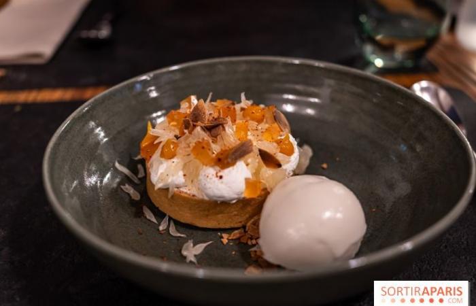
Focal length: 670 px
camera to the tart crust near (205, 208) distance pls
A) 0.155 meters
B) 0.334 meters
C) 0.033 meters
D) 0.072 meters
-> B) 0.334 meters
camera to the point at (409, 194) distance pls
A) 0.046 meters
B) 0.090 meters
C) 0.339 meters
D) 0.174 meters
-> C) 0.339 meters
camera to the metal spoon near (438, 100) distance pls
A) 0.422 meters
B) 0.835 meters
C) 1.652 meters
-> A) 0.422 meters
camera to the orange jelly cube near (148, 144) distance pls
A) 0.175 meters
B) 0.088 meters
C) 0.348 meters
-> C) 0.348 meters
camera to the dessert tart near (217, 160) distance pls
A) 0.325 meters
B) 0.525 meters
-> A) 0.325 meters
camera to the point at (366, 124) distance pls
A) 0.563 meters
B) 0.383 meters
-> B) 0.383 meters
